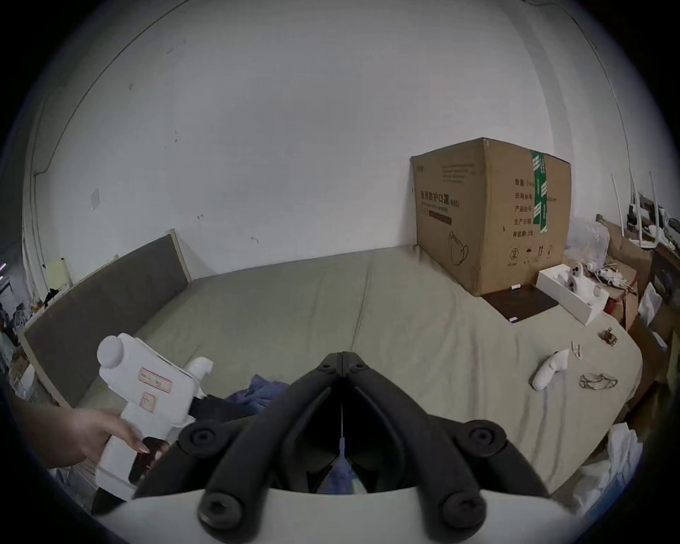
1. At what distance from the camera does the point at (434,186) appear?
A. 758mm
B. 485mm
A. 758mm
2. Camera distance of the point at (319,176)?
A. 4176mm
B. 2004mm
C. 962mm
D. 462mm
C. 962mm
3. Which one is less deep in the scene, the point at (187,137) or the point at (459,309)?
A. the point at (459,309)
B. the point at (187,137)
A. the point at (459,309)
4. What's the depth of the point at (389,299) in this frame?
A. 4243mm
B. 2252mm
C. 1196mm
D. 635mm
D. 635mm
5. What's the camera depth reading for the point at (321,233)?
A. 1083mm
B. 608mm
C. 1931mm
A. 1083mm
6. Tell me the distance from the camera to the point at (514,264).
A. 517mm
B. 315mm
A. 517mm
